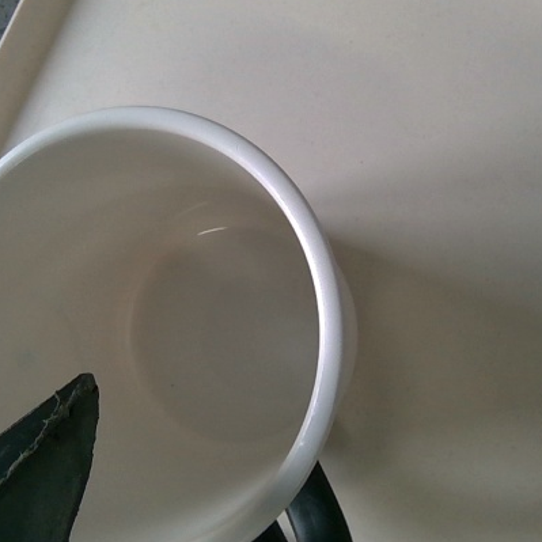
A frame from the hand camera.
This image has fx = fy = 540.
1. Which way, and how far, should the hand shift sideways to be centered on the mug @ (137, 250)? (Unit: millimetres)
55 to the left
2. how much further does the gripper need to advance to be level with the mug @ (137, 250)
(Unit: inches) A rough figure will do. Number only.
3
